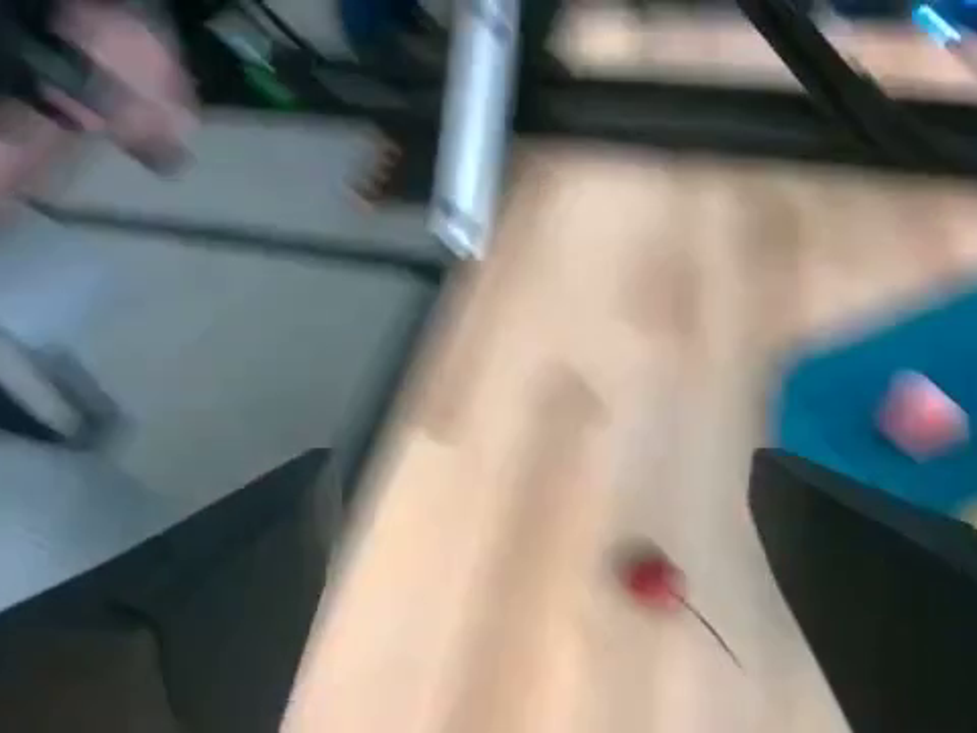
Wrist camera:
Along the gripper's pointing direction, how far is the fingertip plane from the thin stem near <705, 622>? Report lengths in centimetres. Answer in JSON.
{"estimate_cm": 11.2}
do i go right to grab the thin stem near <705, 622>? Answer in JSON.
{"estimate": true}
